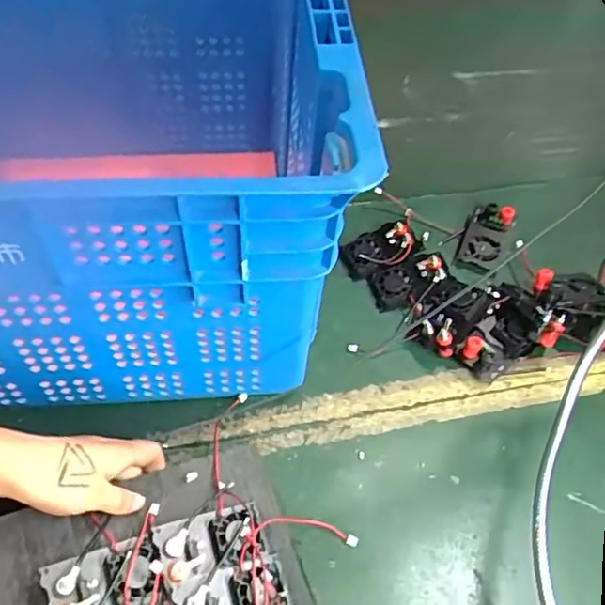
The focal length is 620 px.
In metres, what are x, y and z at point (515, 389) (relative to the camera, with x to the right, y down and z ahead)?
(0.224, 0.091, 0.651)

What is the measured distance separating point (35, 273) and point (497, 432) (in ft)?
1.461

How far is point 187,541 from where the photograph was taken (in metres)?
0.513

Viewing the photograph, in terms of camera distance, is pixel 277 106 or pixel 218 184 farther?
pixel 277 106

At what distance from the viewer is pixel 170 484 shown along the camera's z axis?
1.808 ft

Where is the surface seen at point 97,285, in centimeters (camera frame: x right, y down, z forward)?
(-15.0, -1.3, 45.4)

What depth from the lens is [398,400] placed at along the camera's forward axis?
2.103ft

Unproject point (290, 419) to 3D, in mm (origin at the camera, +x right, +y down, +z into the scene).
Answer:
(-12, 117, 621)

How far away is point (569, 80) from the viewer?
3.094ft

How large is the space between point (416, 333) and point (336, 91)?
0.297m

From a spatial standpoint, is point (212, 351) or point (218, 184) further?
point (212, 351)

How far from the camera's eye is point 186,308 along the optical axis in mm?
487

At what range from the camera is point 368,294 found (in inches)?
28.21

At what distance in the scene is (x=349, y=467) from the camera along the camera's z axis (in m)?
0.595

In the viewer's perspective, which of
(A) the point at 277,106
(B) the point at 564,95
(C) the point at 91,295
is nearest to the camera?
(C) the point at 91,295

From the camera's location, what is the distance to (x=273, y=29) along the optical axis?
0.692m

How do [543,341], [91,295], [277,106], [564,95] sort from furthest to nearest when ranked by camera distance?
1. [564,95]
2. [277,106]
3. [543,341]
4. [91,295]

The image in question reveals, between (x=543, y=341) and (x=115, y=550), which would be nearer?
(x=115, y=550)

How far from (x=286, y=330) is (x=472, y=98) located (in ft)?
2.157

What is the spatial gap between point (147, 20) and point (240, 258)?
386mm

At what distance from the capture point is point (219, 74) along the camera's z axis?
0.740m

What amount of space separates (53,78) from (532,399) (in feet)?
2.153

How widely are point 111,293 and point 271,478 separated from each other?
0.238m
